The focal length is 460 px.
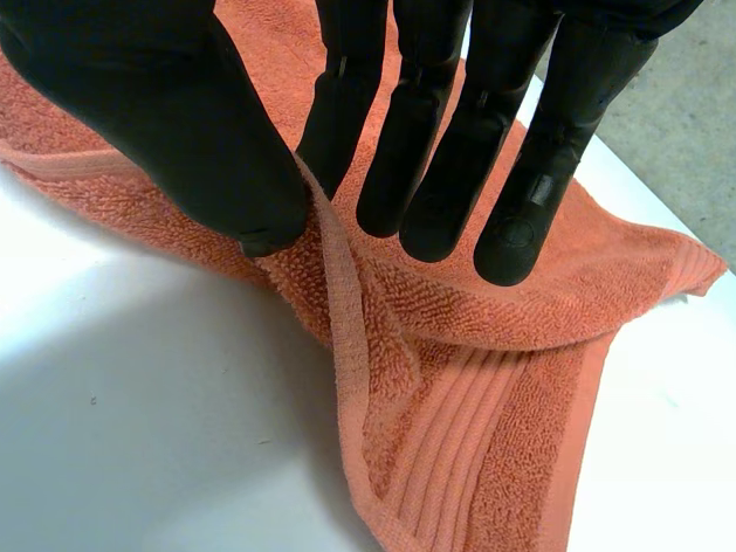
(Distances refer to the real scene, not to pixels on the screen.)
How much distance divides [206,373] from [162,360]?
0.013m

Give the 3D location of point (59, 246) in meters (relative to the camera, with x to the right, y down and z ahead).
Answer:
(-0.094, -0.009, 0.137)

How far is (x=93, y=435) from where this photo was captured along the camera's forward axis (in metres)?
0.114

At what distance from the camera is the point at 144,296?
143 mm

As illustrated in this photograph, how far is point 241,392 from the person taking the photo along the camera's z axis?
14.2 centimetres

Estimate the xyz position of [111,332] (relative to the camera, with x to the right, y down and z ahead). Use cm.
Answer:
(-7.4, 1.6, 13.1)

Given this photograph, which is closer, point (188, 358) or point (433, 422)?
point (188, 358)

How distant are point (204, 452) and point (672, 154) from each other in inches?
25.04

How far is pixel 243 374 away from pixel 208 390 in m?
0.012

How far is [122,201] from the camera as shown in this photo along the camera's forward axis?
14.5 cm

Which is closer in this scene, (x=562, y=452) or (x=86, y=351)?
(x=86, y=351)

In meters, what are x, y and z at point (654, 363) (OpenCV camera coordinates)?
(0.187, 0.057, 0.300)

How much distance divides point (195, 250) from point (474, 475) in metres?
0.127

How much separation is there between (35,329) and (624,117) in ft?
2.140

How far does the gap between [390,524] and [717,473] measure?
0.767 feet

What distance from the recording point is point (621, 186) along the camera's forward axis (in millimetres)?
517

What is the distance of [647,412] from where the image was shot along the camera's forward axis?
0.859ft

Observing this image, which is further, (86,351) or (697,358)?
(697,358)

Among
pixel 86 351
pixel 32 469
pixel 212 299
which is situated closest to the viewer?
pixel 32 469

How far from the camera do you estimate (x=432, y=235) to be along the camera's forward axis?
124 mm

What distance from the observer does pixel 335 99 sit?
0.453 ft

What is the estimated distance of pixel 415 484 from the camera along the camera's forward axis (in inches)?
5.99

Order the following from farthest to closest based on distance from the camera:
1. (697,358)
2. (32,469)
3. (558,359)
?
(697,358)
(558,359)
(32,469)
